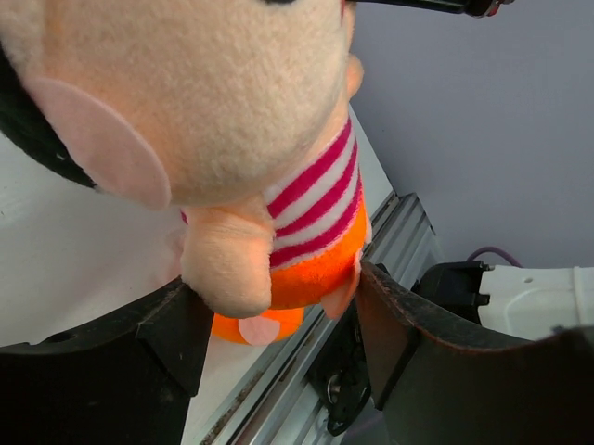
Query: Find the real distance, not the image one, between the boy doll located at (223, 102) and pixel (45, 389). Report lengths in metres.
Result: Looks like 0.058 m.
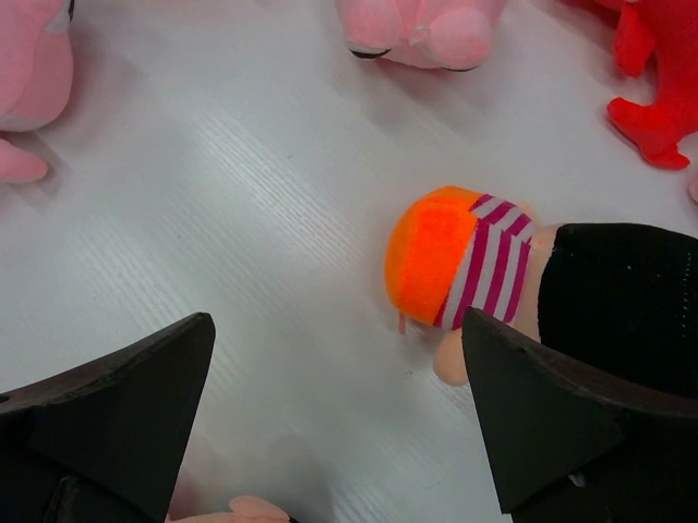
Query: Find the real distance, not the image one, between pixel (636, 175) and the boy doll located at (436, 256). Report lengths in metres.
Result: Looks like 0.178 m.
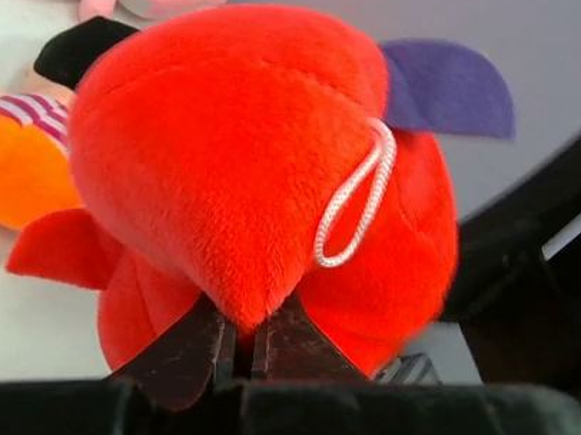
Query: Find the real distance, not the image one, between pixel (351, 99) and pixel (515, 196). Report lengths in metres.
Result: Looks like 0.110 m.
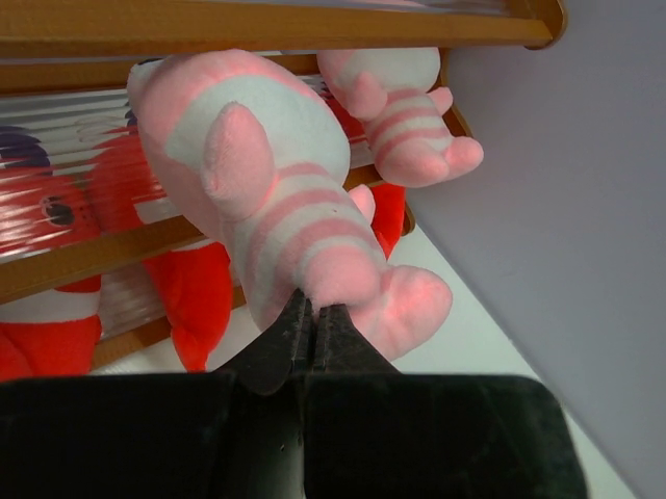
Query: Find the real distance, not the image one, between the pink striped pig located at (260, 198) and the slats located at (94, 250). Report lengths in metres.
Result: Looks like 0.153 m.
